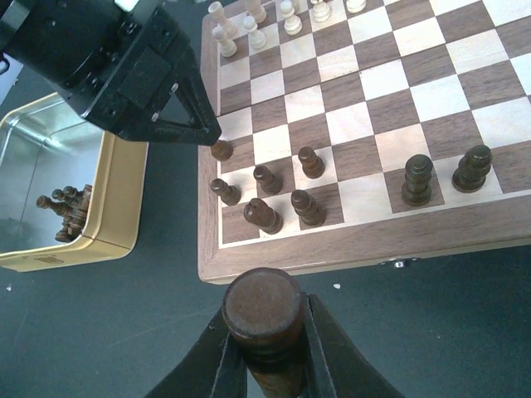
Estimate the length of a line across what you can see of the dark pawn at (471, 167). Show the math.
Real size ≈ 1.5 cm
Opposite edges: (459, 162), (486, 174)
Size in pixels = √((486 - 459)² + (174 - 162)²) = 30 px
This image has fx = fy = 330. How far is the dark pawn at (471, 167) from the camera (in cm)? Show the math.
Depth = focal length · real size / size in pixels = 330 · 1.5 / 30 = 16.5 cm
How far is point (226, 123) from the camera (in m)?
0.286
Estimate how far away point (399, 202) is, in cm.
20.7
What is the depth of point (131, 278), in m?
0.300
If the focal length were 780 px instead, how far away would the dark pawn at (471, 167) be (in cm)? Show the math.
Depth = focal length · real size / size in pixels = 780 · 1.5 / 30 = 39.0 cm
